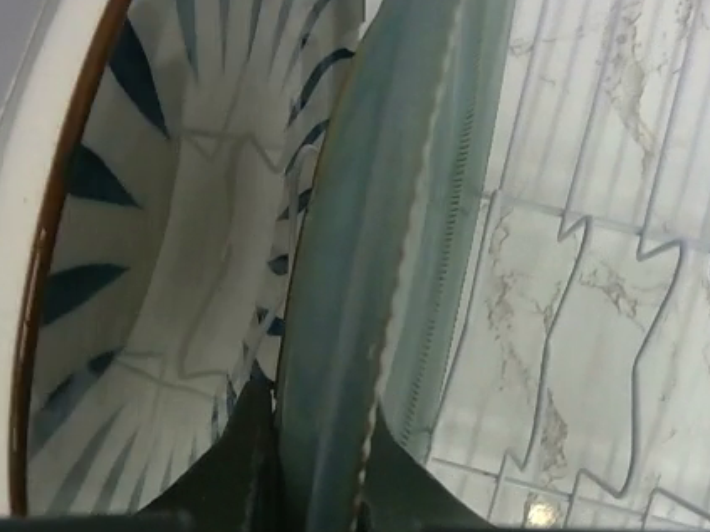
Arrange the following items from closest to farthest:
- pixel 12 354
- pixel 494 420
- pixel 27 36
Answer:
pixel 12 354
pixel 494 420
pixel 27 36

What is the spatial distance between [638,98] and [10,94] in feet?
0.986

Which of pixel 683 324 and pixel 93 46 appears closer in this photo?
pixel 93 46

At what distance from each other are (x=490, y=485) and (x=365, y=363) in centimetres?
21.7

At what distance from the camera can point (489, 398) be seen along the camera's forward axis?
11.17 inches

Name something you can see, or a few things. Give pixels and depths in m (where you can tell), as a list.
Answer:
- teal plate (361, 247)
- dish rack (648, 247): 0.290 m

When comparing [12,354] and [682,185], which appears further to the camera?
[682,185]

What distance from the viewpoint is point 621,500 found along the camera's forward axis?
28.1 centimetres

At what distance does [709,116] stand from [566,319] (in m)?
0.107

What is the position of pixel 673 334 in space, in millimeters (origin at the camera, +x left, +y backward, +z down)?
(-137, -287, 30)

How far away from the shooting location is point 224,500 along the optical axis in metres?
0.080

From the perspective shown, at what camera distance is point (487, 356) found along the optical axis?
0.285 metres

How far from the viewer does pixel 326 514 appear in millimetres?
83

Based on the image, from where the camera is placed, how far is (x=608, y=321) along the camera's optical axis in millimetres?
287

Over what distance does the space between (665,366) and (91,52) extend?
0.268m

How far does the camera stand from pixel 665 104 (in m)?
0.295

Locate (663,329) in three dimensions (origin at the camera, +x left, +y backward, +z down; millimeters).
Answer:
(-132, -287, 28)

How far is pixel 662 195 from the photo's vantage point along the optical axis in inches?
11.47
